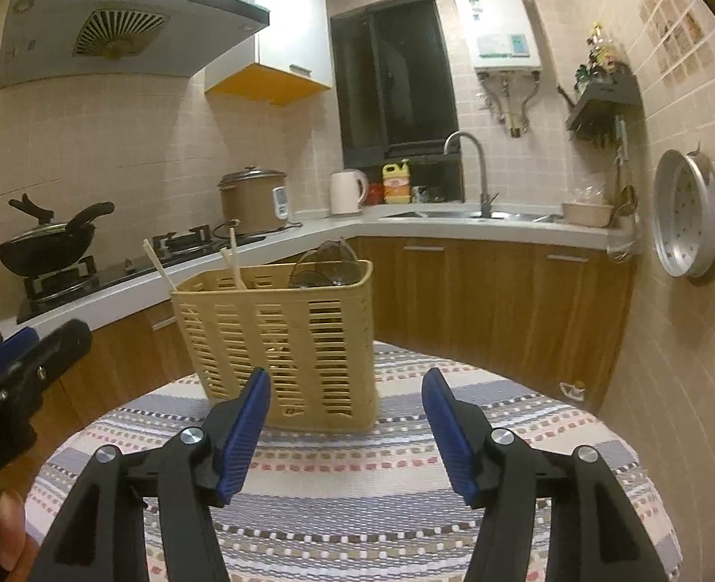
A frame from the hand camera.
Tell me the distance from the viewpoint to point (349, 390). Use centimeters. 26.0
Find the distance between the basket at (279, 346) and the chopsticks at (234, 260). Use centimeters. 11.5
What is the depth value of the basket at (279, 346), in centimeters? 24.9
